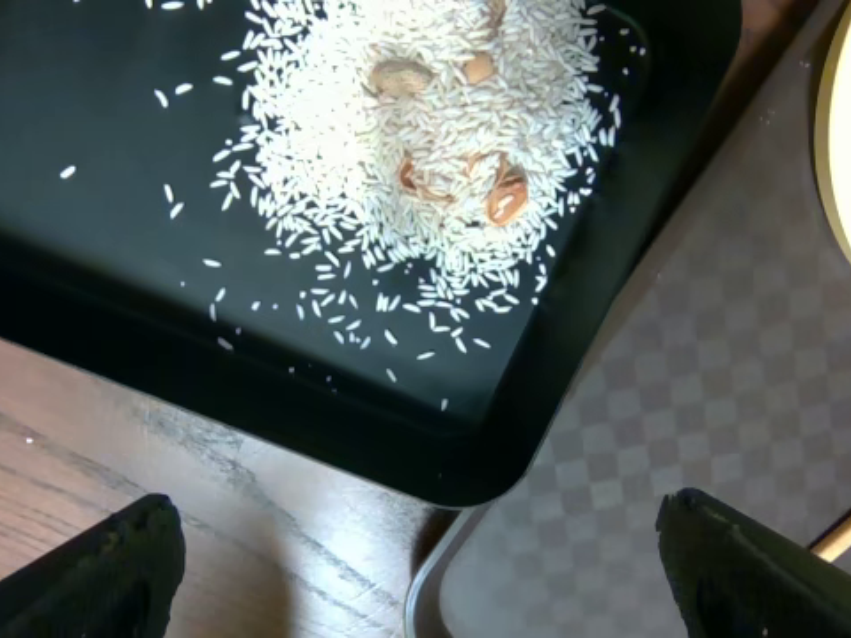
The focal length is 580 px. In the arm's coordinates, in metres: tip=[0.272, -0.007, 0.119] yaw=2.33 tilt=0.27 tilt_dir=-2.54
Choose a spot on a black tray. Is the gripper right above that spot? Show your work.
Black tray: at (0, 89)
Going straight down, the gripper lands at: (399, 347)
Error right in the picture ≈ -0.138 m
Error up in the picture ≈ 0.091 m
Picture right, in the arm's axes = (cos(yaw), sin(yaw)) = (cos(2.33), sin(2.33)) = (-0.688, 0.725)
Picture up, in the arm's axes = (-sin(yaw), cos(yaw)) = (-0.725, -0.688)
Move = error right * picture right + error up * picture up = -0.138 * (-0.688, 0.725) + 0.091 * (-0.725, -0.688) = (0.029, -0.163) m
Goal = tip + move = (0.272, -0.007) + (0.029, -0.163) = (0.301, -0.170) m
Distance to move = sqrt(0.029^2 + (-0.163)^2) = 0.166 m
Lined up (within 0.02 m)? 0.166 >= 0.02, so no
